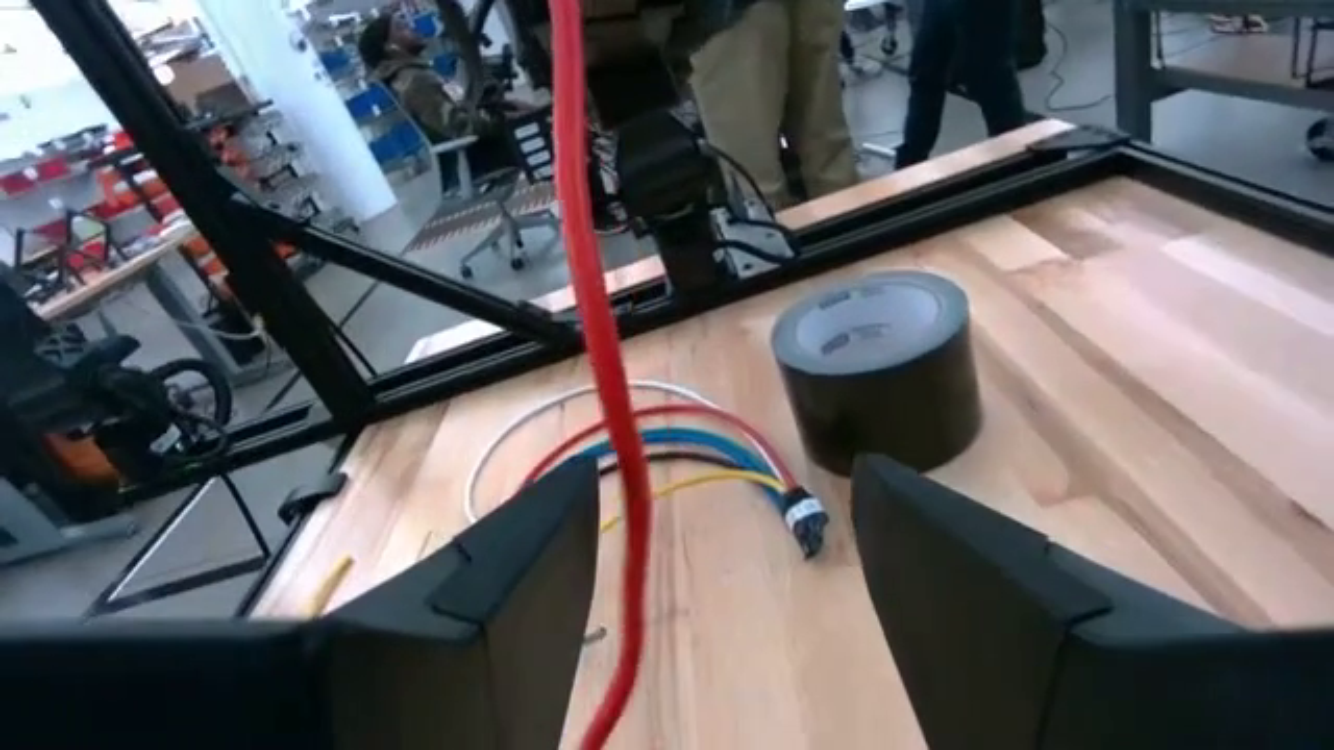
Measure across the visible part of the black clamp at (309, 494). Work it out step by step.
Real size ≈ 6.5 cm
Edge pixels: (278, 516), (342, 473)
Apparent size = √((342 - 278)² + (516 - 473)²) = 77 px
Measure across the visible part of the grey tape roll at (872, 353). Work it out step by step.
Real size ≈ 9.6 cm
Edge pixels: (785, 387), (971, 363)
Apparent size = √((971 - 785)² + (387 - 363)²) = 188 px
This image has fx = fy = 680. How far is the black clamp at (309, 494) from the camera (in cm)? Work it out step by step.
Distance from the camera = focal length × real size / apparent size = 680 × 6.5 / 77 = 57.4 cm
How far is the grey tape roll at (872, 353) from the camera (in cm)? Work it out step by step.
Distance from the camera = focal length × real size / apparent size = 680 × 9.6 / 188 = 34.7 cm
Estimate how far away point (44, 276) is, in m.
2.953
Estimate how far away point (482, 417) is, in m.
0.594
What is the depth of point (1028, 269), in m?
0.490
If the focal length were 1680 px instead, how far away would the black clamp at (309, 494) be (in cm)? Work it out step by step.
Distance from the camera = focal length × real size / apparent size = 1680 × 6.5 / 77 = 141.8 cm
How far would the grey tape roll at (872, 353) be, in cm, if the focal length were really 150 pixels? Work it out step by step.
Distance from the camera = focal length × real size / apparent size = 150 × 9.6 / 188 = 7.7 cm
